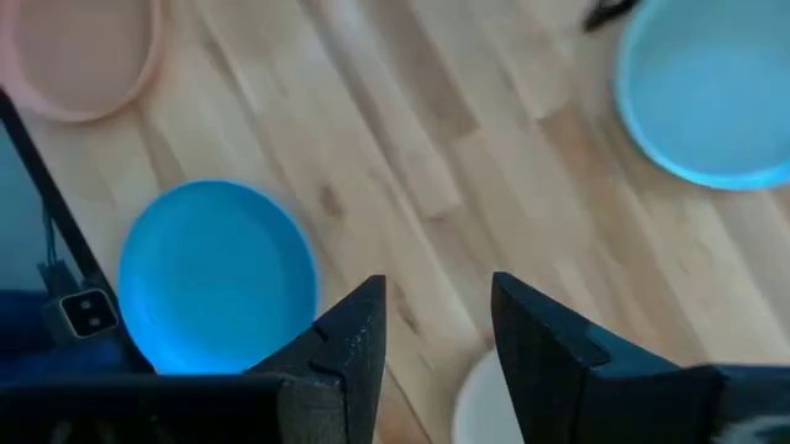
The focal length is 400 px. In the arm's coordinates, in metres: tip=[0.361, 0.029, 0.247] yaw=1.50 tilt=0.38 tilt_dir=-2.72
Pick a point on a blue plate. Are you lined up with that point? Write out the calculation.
Blue plate: at (217, 276)
Going straight down, the gripper lands at: (466, 235)
Error right in the image: about -0.239 m
Error up in the image: about -0.044 m
Image right, in the arm's axes = (cos(yaw), sin(yaw)) = (cos(1.50), sin(1.50)) = (0.071, 0.997)
Image up, in the arm's axes = (-sin(yaw), cos(yaw)) = (-0.997, 0.071)
Move = error right * image right + error up * image up = -0.239 * (0.071, 0.997) + (-0.044) * (-0.997, 0.071) = (0.027, -0.241) m
Goal = tip + move = (0.361, 0.029) + (0.027, -0.241) = (0.388, -0.212) m
Length of the move = sqrt(0.027^2 + (-0.241)^2) = 0.243 m
Lined up (within 0.02 m)? 0.243 >= 0.02, so no
